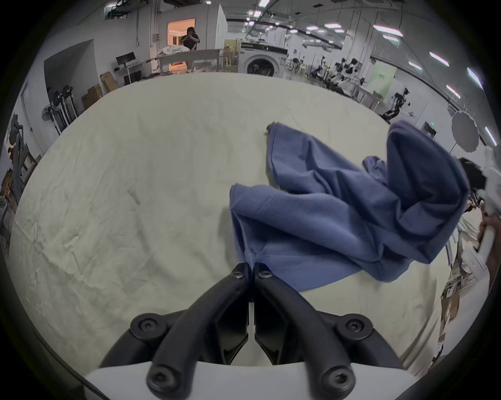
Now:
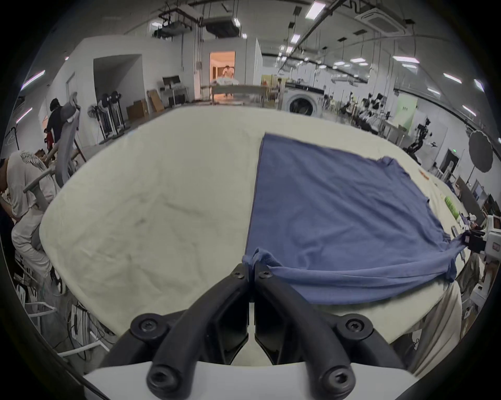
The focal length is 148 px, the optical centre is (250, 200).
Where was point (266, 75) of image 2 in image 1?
[229, 39]
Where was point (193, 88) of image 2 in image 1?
[150, 62]
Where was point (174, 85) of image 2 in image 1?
[129, 63]
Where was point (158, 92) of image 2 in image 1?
[112, 73]
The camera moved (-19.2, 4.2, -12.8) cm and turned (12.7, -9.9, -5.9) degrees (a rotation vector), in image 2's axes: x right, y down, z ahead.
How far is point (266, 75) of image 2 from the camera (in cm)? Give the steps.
Match in image 1: (229, 39)
Lens distortion: too large to triangulate
Depth by eye ≈ 539.3 cm
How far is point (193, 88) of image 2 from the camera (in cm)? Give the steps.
Match in image 1: (150, 62)
Lens distortion: too large to triangulate
Depth by eye ≈ 462.8 cm
